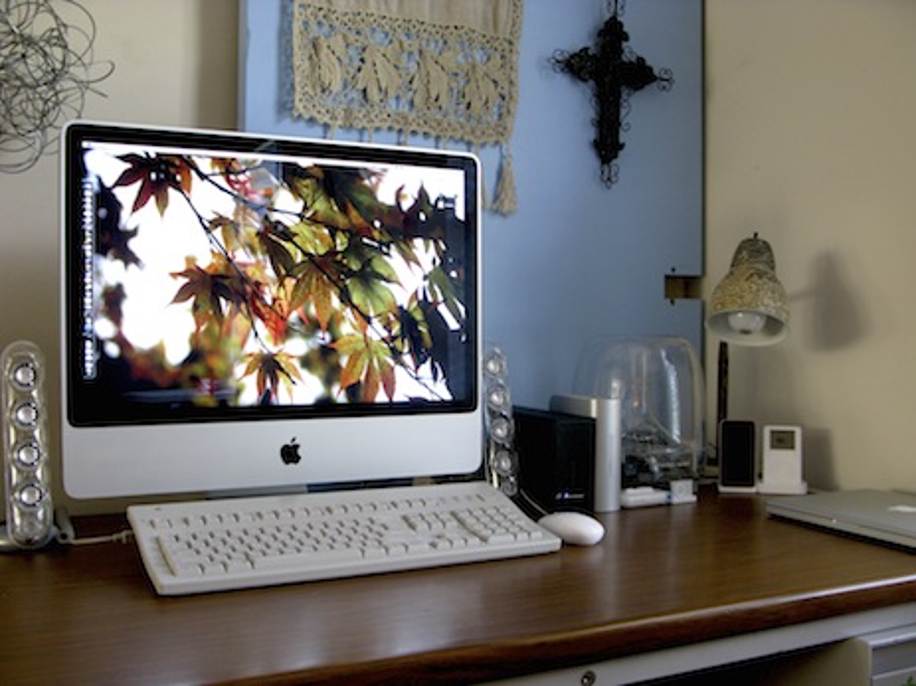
line length the white keyboard located at [329, 534] to the white mouse located at [572, 528]: 0.33 m
the lamp shade_width: 0.12 m
the white keyboard tip-to-tip length: 0.52 m
